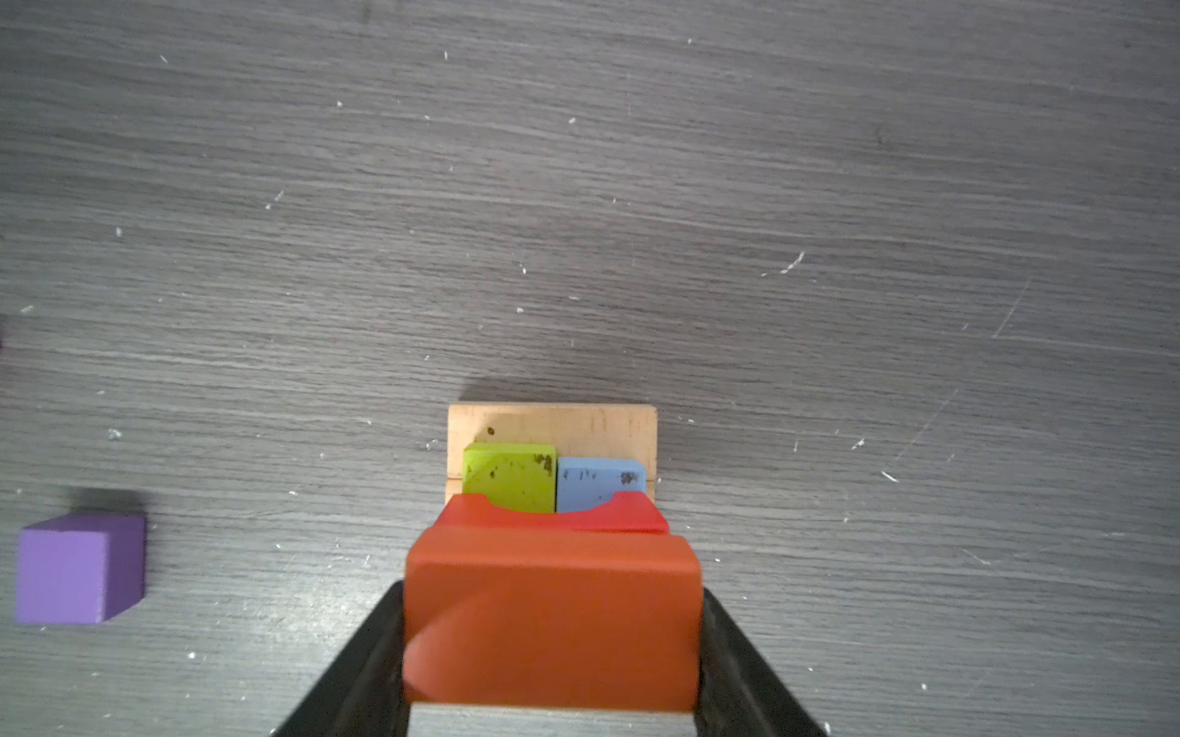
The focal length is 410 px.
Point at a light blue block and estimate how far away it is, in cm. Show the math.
Location: (592, 479)
Edges: (557, 484), (646, 484)
Size in the image = 646 − 557 = 89 px
True size ≈ 2.9 cm
Depth = focal length × true size ÷ size in the image = 410 × 2.9 ÷ 89 = 13.4 cm
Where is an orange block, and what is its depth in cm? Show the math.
Location: (547, 618)
Edges: (405, 613), (700, 624)
Size in the image = √((700 − 405)² + (624 − 613)²) = 295 px
True size ≈ 5.8 cm
Depth = focal length × true size ÷ size in the image = 410 × 5.8 ÷ 295 = 8.1 cm
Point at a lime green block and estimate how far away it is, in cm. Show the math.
Location: (510, 471)
Edges: (463, 475), (555, 478)
Size in the image = √((555 − 463)² + (478 − 475)²) = 92 px
True size ≈ 3.0 cm
Depth = focal length × true size ÷ size in the image = 410 × 3.0 ÷ 92 = 13.4 cm
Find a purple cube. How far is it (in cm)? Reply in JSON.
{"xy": [80, 554], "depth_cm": 14.2}
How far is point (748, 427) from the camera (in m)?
0.162
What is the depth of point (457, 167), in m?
0.159
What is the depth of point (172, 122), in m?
0.156
